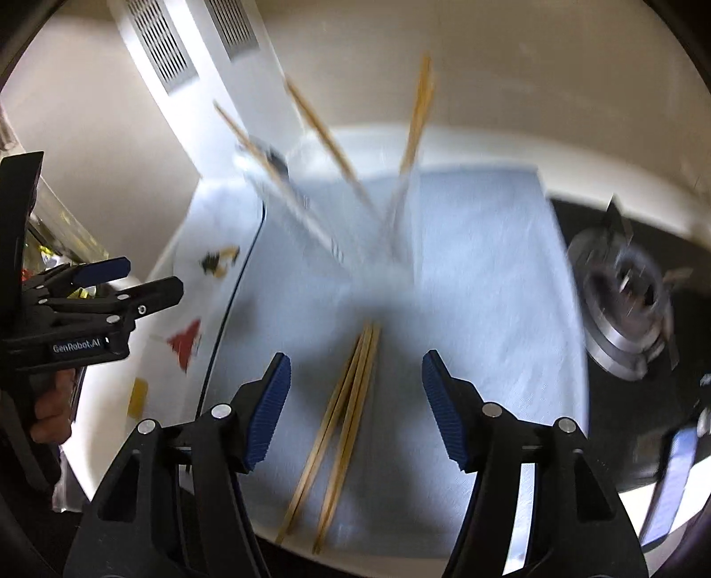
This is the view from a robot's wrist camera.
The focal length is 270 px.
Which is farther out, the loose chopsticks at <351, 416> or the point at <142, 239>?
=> the point at <142, 239>
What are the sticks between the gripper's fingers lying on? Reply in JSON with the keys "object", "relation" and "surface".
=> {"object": "wooden sticks", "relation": "on", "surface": "blue-grey mat"}
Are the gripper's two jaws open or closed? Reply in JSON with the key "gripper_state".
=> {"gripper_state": "open"}
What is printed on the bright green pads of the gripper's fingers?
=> The pads on the gripper's fingers are dark blue, not bright green, and no print is visible on them.
